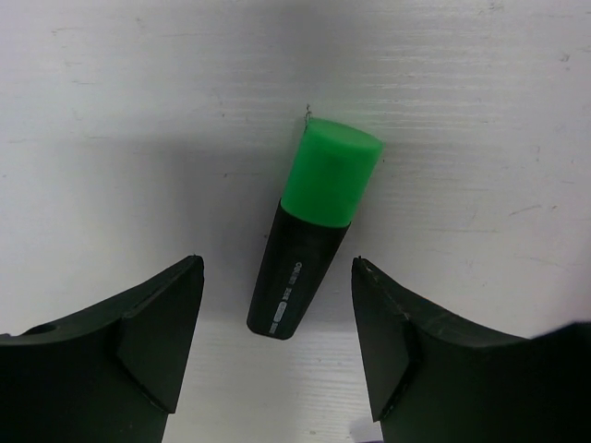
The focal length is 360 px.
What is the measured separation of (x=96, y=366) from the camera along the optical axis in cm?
7.0

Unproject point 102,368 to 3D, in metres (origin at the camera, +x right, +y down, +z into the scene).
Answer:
(-0.037, 0.029, 0.072)

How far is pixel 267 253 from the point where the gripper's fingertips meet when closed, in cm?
0.7

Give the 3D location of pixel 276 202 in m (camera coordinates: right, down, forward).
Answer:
(-0.005, -0.009, 0.144)

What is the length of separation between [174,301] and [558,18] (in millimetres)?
141

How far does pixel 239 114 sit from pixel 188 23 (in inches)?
1.23

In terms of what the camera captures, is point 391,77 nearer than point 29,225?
Yes

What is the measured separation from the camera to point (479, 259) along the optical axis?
0.151m

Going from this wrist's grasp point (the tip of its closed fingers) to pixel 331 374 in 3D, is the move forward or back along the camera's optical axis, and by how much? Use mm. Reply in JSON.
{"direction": "forward", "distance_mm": 54}

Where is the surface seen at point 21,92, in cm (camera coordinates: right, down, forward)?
(-9.5, -4.7, 12.7)

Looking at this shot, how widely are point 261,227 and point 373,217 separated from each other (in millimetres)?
46

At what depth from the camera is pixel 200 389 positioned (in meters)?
0.223

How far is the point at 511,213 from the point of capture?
0.138m

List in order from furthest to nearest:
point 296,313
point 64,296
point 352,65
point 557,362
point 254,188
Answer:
point 64,296 > point 296,313 > point 254,188 > point 352,65 > point 557,362

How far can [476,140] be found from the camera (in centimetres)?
12.4

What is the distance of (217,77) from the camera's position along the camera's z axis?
0.391ft

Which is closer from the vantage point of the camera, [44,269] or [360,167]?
[360,167]

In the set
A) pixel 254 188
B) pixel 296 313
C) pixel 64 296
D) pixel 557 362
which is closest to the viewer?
pixel 557 362

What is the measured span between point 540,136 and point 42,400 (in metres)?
0.152

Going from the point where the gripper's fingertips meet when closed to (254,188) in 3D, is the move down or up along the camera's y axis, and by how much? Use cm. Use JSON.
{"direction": "up", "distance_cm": 3.1}

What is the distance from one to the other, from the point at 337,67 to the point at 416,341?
8.5 centimetres

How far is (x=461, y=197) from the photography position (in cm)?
13.6

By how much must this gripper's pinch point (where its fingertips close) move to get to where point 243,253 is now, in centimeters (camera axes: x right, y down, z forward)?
(-1.4, -0.4, 1.0)

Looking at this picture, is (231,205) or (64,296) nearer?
(231,205)

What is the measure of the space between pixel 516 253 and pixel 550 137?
49mm

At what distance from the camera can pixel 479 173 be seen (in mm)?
130

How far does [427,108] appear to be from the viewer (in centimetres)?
11.9
